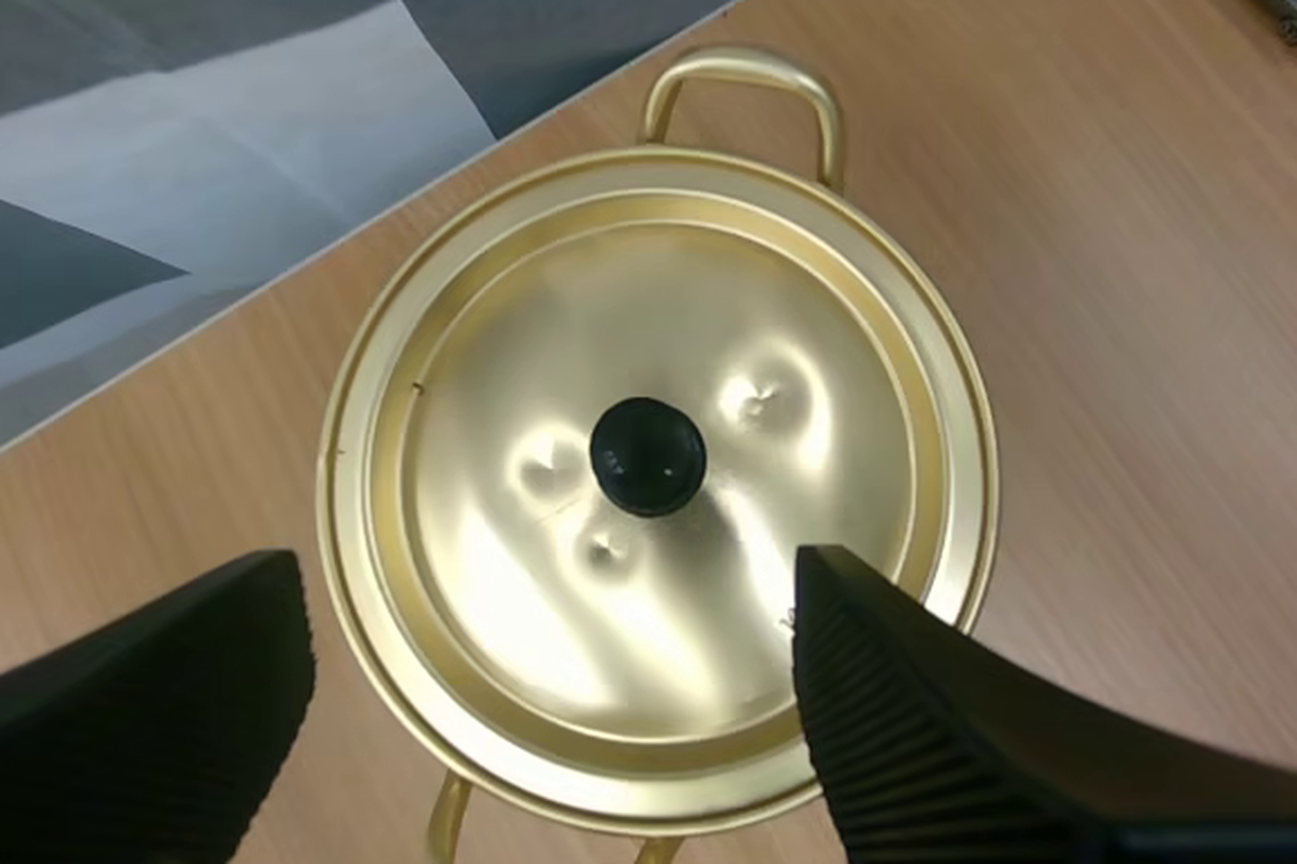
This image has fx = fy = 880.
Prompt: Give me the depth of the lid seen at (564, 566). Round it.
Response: about 22 cm

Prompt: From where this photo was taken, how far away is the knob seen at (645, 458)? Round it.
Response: about 19 cm

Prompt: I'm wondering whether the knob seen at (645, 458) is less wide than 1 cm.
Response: no

